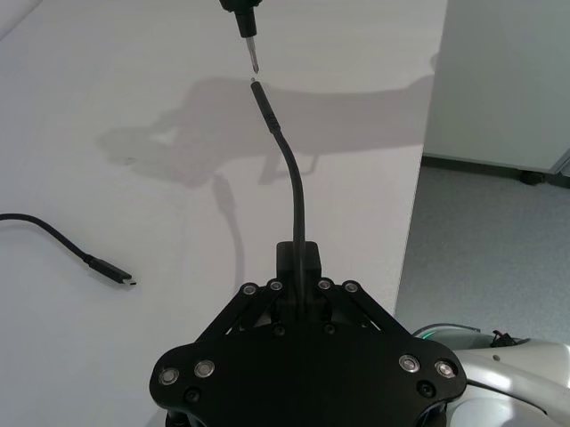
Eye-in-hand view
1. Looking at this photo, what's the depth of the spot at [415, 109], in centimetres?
31.5 centimetres
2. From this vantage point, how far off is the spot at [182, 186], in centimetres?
28.5 centimetres
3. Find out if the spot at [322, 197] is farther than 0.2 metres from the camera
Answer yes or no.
Yes
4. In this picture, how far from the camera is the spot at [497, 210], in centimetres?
136.2 centimetres
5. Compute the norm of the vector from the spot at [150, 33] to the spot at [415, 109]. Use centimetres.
30.9 centimetres
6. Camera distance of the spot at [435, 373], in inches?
3.9 inches
